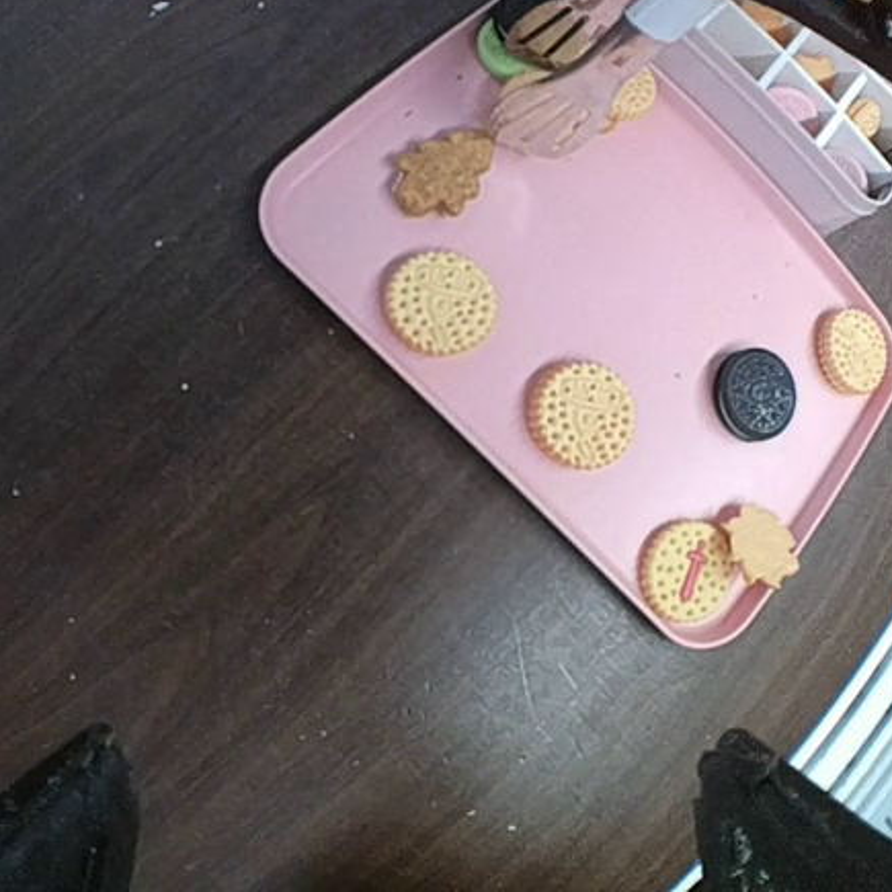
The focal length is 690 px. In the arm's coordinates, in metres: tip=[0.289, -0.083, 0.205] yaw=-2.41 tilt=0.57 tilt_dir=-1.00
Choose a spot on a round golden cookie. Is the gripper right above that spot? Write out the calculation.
Round golden cookie: at (439, 302)
Going straight down, the gripper lands at: (368, 608)
Gap right in the picture: about 0.029 m
Gap up in the picture: about 0.131 m
Picture right, in the arm's axes = (cos(yaw), sin(yaw)) = (cos(-2.41), sin(-2.41)) = (-0.744, -0.668)
Picture up, in the arm's axes = (-sin(yaw), cos(yaw)) = (0.668, -0.744)
Move = gap right * picture right + gap up * picture up = 0.029 * (-0.744, -0.668) + 0.131 * (0.668, -0.744) = (0.066, -0.117) m
Goal = tip + move = (0.289, -0.083) + (0.066, -0.117) = (0.355, -0.200) m
Distance to move = sqrt(0.066^2 + (-0.117)^2) = 0.134 m
Lined up (within 0.02 m)? 0.134 >= 0.02, so no
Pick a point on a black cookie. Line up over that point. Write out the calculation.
Black cookie: at (753, 380)
Going straight down, the gripper lands at: (368, 608)
Gap right in the picture: about 0.184 m
Gap up in the picture: about 0.102 m
Picture right, in the arm's axes = (cos(yaw), sin(yaw)) = (cos(-2.41), sin(-2.41)) = (-0.744, -0.668)
Picture up, in the arm's axes = (-sin(yaw), cos(yaw)) = (0.668, -0.744)
Move = gap right * picture right + gap up * picture up = 0.184 * (-0.744, -0.668) + 0.102 * (0.668, -0.744) = (-0.069, -0.199) m
Goal = tip + move = (0.289, -0.083) + (-0.069, -0.199) = (0.220, -0.282) m
Distance to move = sqrt((-0.069)^2 + (-0.199)^2) = 0.211 m
Lined up before the move (within 0.02 m)? 0.211 >= 0.02, so no
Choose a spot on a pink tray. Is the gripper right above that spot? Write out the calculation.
Pink tray: at (649, 255)
Going straight down, the gripper lands at: (368, 608)
Gap right in the picture: about 0.135 m
Gap up in the picture: about 0.165 m
Picture right, in the arm's axes = (cos(yaw), sin(yaw)) = (cos(-2.41), sin(-2.41)) = (-0.744, -0.668)
Picture up, in the arm's axes = (-sin(yaw), cos(yaw)) = (0.668, -0.744)
Move = gap right * picture right + gap up * picture up = 0.135 * (-0.744, -0.668) + 0.165 * (0.668, -0.744) = (0.010, -0.213) m
Goal = tip + move = (0.289, -0.083) + (0.010, -0.213) = (0.299, -0.296) m
Distance to move = sqrt(0.010^2 + (-0.213)^2) = 0.213 m
Lined up (within 0.02 m)? 0.213 >= 0.02, so no
